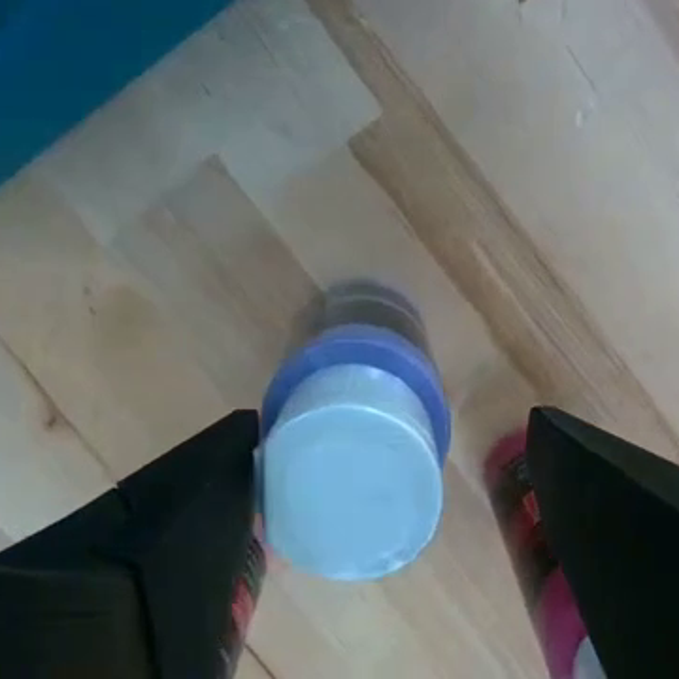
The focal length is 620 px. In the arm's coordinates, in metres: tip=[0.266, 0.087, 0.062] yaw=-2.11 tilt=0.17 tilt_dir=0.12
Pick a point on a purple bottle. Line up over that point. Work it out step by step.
Purple bottle: pixel (357, 453)
Spot straight below the gripper: (408, 440)
Error right in the image ≈ -0.006 m
Error up in the image ≈ 0.008 m (measured parallel to the ground, though from here the point appears below the landing spot)
Image right, in the arm's axes = (cos(yaw), sin(yaw)) = (cos(-2.11), sin(-2.11)) = (-0.513, -0.858)
Image up, in the arm's axes = (-sin(yaw), cos(yaw)) = (0.858, -0.513)
Move = error right × image right + error up × image up = -0.006 × (-0.513, -0.858) + 0.008 × (0.858, -0.513) = (0.010, 0.001) m
Goal = tip + move = (0.266, 0.087) + (0.010, 0.001) = (0.276, 0.088) m
Distance to move = √(0.010² + 0.001²) = 0.010 m
Already lined up (within 0.02 m)? 0.010 < 0.02, so yes
